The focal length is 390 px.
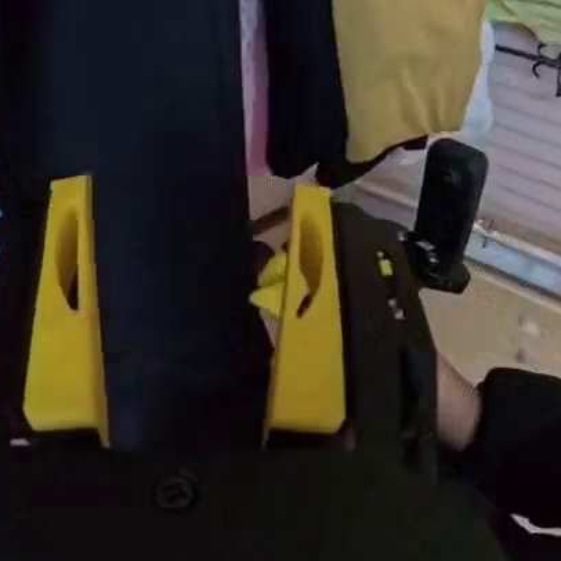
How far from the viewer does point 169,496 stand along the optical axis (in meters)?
0.055

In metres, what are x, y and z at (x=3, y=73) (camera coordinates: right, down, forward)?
(-0.137, -0.099, 0.142)

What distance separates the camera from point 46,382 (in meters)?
0.065

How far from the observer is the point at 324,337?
0.083 metres

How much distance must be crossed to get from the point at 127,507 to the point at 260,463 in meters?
0.020

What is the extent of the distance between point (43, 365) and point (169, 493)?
3.5 cm

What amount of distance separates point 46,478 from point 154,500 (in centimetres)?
1.6

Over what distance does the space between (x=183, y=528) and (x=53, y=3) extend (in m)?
0.215

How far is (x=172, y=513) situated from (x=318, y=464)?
2.3cm

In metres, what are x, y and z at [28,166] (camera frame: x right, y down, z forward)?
(-0.136, -0.058, 0.175)

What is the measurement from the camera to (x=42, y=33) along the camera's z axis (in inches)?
5.60

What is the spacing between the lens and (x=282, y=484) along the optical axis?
0.056 meters

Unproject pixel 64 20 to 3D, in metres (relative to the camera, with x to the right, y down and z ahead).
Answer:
(-0.105, -0.127, 0.143)

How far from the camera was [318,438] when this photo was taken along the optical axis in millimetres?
71

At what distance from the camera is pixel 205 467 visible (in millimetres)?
56

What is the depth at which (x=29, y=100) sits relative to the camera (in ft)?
0.515

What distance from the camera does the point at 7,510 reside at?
44 millimetres

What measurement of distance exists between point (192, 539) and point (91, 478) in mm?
17
